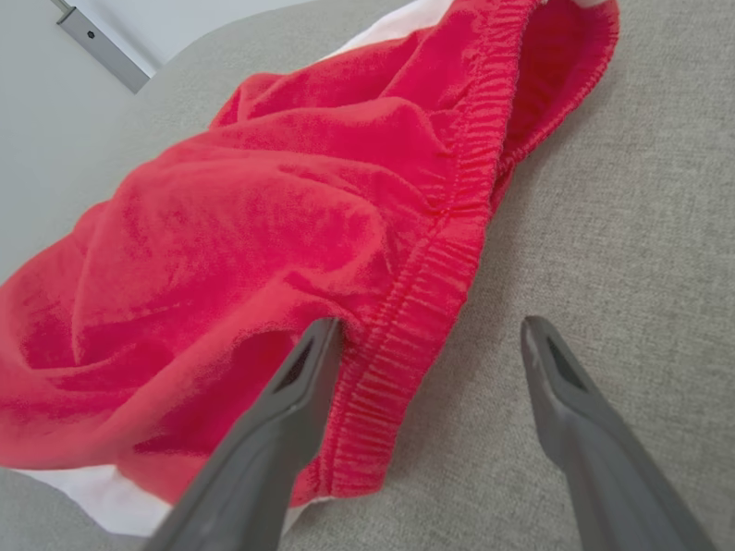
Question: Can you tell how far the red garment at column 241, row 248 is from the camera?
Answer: 14.2 centimetres.

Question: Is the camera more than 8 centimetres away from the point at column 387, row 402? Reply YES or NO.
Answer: YES.

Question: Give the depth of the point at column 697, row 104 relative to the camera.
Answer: 13.2 centimetres.

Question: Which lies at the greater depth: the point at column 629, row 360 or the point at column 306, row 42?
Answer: The point at column 306, row 42.

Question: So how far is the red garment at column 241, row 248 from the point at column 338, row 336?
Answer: 5.2 centimetres.

